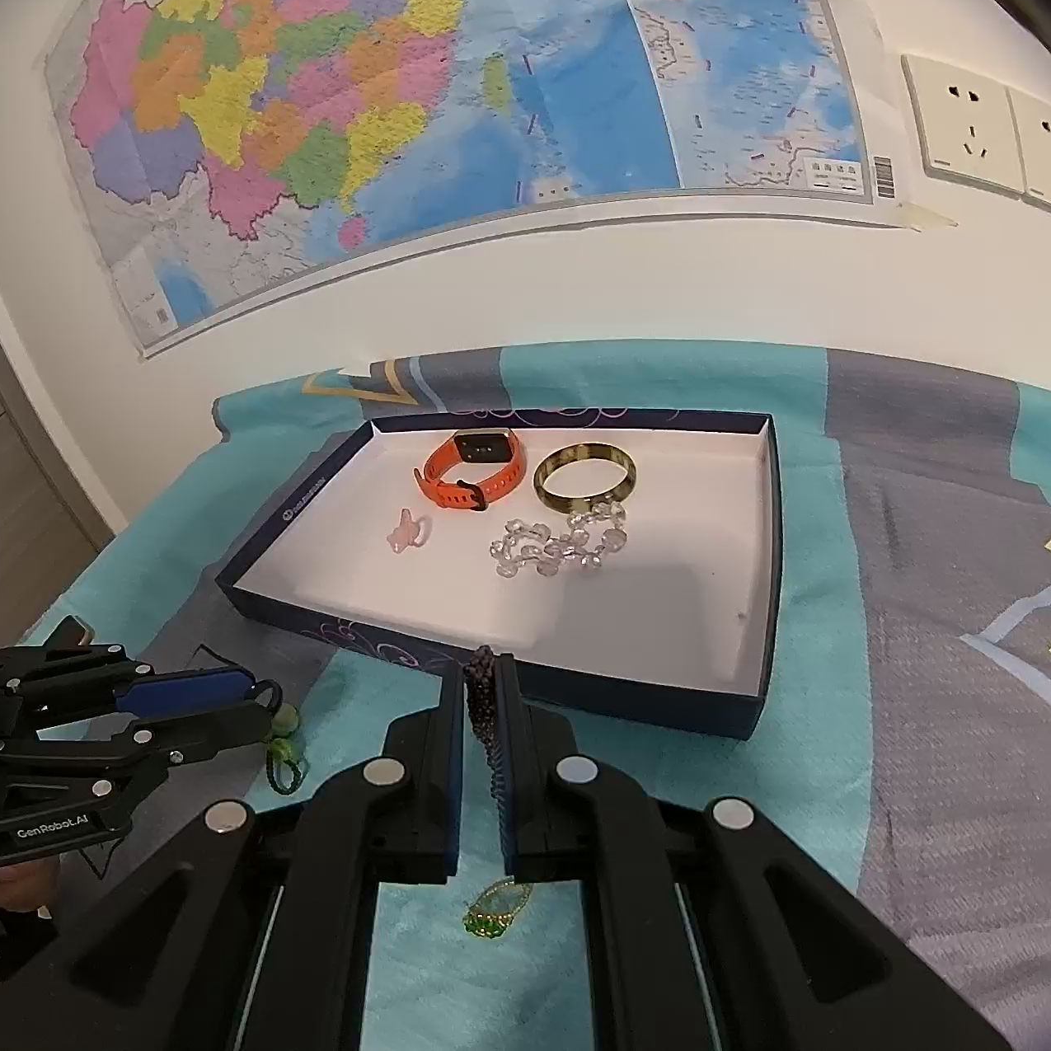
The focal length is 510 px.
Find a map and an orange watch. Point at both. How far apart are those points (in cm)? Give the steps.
Map: pixel (285, 171), depth ≈ 34.7 cm
Orange watch: pixel (468, 446), depth ≈ 34.1 cm
Gap in the image plane ≈ 32.7 cm
Depth gap = 34.7 - 34.1 = 0.6 cm
Straight-line distance = √(gap in the image plane² + depth gap²) = √(32.7² + 0.6²) = 32.7 cm
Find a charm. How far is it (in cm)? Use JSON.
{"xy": [409, 527], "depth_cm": 30.7}
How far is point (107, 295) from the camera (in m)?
0.585
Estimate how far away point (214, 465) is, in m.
0.530
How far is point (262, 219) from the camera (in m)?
0.396
